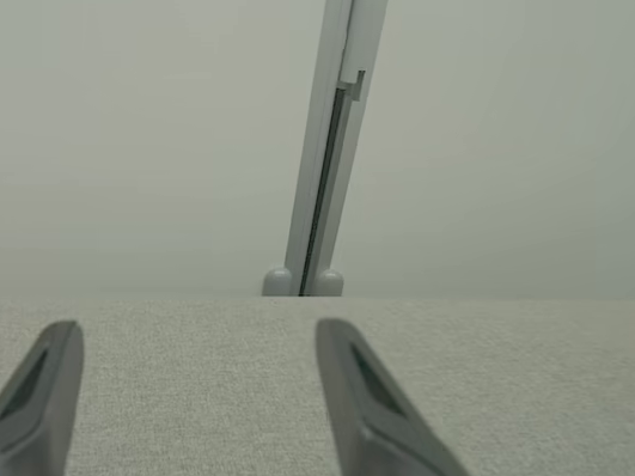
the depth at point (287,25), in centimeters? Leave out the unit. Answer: 69.1
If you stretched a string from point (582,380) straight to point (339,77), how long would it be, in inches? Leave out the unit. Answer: 18.3
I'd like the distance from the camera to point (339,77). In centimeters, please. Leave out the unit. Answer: 74.0
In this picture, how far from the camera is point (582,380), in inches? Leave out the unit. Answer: 16.0
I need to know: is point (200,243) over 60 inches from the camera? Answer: no
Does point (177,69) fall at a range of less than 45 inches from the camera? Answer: yes
